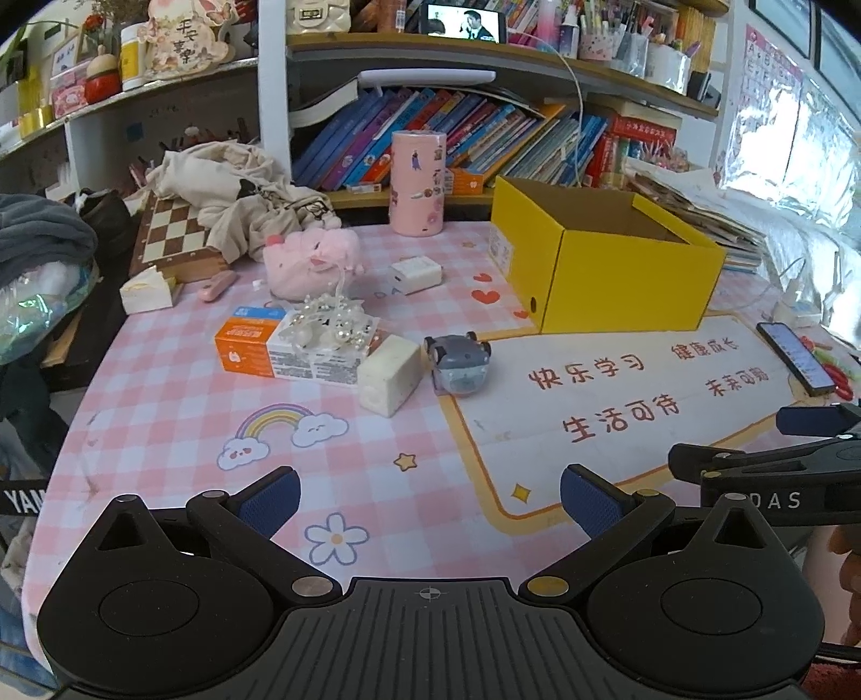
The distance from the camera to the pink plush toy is 32.0 cm.
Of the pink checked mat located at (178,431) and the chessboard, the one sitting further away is the chessboard.
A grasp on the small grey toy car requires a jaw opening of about 4.4 cm.
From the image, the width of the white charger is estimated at 5.8 cm.
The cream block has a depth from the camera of 29.3 cm.
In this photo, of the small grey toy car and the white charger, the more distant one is the white charger.
